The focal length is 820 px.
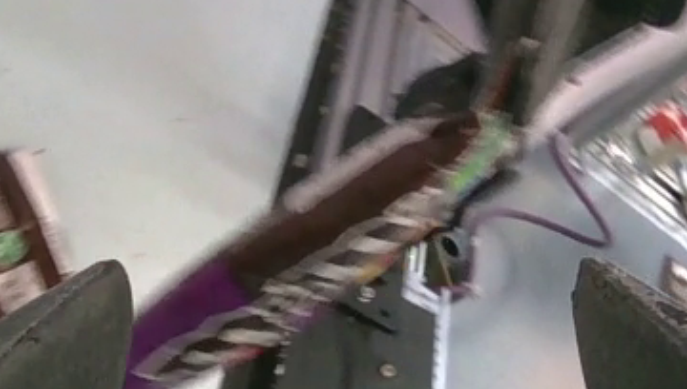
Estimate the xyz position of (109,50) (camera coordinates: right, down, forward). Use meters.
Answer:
(-0.158, -0.098, 0.554)

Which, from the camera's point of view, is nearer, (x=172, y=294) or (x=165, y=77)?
(x=172, y=294)

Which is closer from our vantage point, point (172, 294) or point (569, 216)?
point (172, 294)

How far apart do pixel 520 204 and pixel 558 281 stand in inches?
3.16

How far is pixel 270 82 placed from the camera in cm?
64.5

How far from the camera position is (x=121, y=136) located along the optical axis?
0.521 metres

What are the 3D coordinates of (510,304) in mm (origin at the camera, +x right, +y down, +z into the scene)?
(138, 91, 680)

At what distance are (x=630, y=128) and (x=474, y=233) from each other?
424 mm

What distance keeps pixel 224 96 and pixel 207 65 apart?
28 millimetres

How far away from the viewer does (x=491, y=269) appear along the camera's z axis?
692 mm

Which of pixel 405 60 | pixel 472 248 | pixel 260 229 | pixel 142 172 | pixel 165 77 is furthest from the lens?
pixel 405 60

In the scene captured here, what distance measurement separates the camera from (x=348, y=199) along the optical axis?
0.492 ft

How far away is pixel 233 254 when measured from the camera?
15.8 cm

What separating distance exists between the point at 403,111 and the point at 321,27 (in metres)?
0.217

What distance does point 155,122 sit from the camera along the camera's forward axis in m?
0.545

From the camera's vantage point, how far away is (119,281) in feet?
0.466

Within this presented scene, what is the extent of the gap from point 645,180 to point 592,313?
932mm

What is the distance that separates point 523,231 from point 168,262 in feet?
1.246

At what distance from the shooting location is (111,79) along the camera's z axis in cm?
54.2

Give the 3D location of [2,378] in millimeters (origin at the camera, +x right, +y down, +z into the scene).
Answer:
(-39, 21, 96)

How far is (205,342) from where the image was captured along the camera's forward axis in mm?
161

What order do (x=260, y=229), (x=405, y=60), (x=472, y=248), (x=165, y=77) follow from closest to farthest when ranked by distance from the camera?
(x=260, y=229), (x=165, y=77), (x=472, y=248), (x=405, y=60)

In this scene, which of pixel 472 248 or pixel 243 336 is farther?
pixel 472 248
